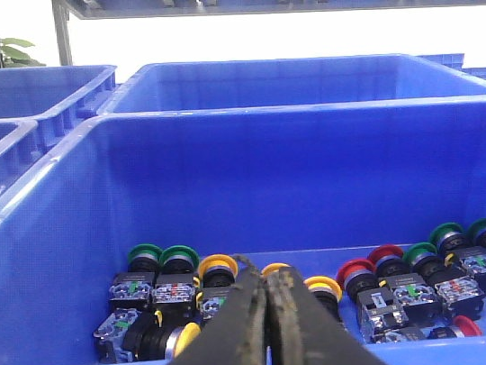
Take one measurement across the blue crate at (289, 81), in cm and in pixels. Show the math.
Physical span ≈ 43.2 cm
Opposite edges: (119, 89), (463, 74)
Apparent span = sqrt((463 - 119)^2 + (89 - 74)^2) = 344 px
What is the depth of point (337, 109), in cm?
41.8
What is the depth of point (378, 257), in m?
0.425
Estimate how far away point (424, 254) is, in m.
0.421
